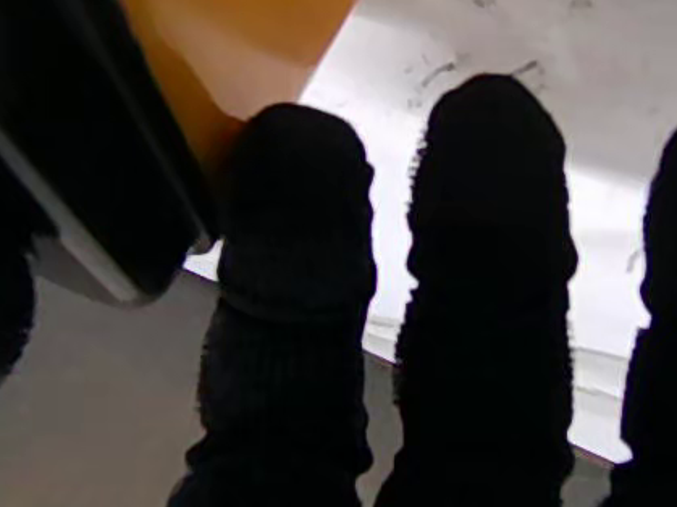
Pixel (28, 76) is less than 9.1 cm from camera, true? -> Yep.
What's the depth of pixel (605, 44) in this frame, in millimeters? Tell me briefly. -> From the lens, pixel (605, 44) is about 142 mm away.
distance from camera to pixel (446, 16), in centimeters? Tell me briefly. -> Pixel (446, 16) is at a depth of 16 cm.
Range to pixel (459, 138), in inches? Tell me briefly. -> Measured from the camera, pixel (459, 138) is 4 in away.
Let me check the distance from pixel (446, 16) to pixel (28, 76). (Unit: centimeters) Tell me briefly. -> The actual distance between pixel (446, 16) and pixel (28, 76) is close to 10 cm.
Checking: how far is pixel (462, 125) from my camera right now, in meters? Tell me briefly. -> Pixel (462, 125) appears at a camera distance of 0.09 m.
